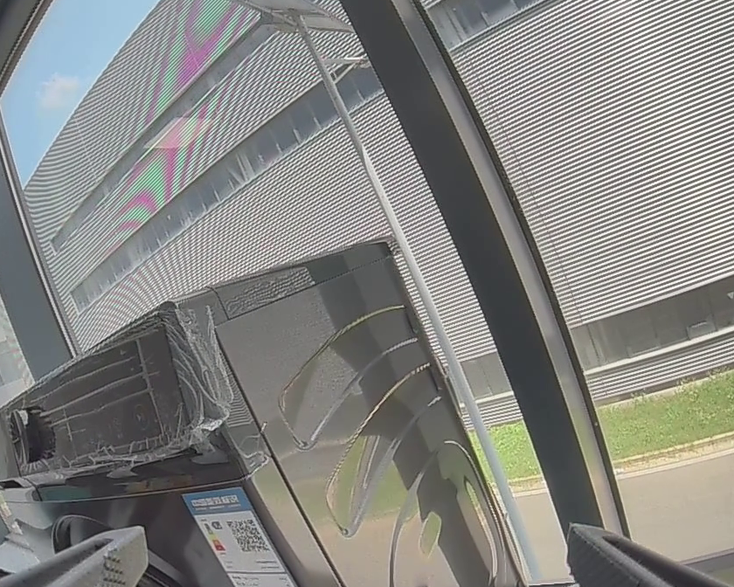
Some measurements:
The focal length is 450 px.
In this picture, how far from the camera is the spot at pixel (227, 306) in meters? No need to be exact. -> approximately 0.32m
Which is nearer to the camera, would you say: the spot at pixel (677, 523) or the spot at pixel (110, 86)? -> the spot at pixel (677, 523)
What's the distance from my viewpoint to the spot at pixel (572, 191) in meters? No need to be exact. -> approximately 0.64m
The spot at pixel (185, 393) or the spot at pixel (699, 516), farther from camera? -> the spot at pixel (699, 516)
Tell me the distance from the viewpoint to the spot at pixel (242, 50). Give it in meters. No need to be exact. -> approximately 0.84m
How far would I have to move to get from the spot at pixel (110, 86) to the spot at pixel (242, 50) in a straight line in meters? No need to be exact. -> approximately 0.49m
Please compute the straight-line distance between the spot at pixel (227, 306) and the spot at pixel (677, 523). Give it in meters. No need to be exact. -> approximately 0.83m
